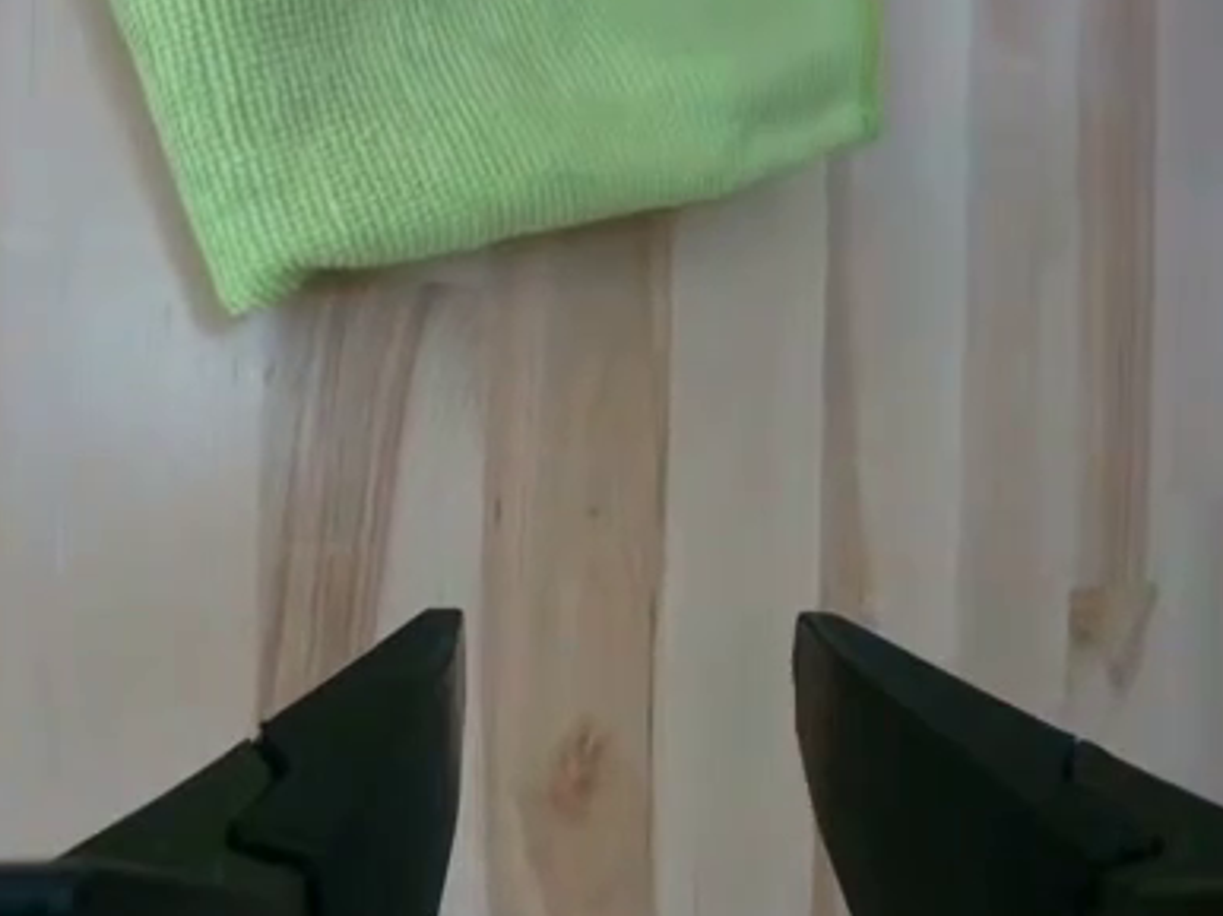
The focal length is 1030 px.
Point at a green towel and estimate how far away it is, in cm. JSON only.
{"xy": [454, 71], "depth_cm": 18.3}
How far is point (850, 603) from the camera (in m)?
0.247
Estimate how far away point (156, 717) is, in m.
0.177
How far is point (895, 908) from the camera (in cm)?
8.2
